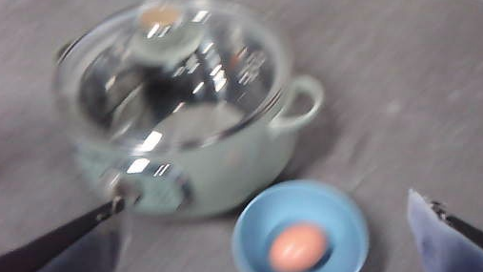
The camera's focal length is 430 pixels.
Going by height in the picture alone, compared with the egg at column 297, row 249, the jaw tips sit higher.
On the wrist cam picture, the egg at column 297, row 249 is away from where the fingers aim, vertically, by 18.1 cm down.
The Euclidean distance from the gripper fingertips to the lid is 42.6 cm.
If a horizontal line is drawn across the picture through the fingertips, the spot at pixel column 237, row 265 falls below it.
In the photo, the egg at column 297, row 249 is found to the right of the gripper.
